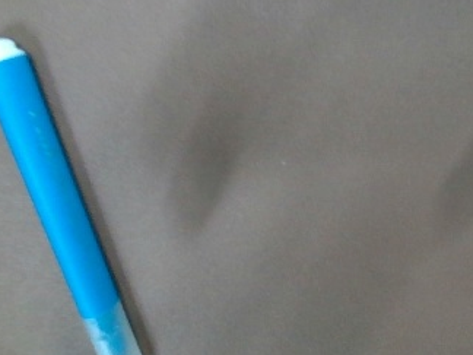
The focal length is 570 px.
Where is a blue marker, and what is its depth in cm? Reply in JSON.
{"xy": [6, 72], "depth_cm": 16.9}
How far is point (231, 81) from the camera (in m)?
0.181
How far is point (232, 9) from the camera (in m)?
0.173
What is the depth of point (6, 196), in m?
0.196
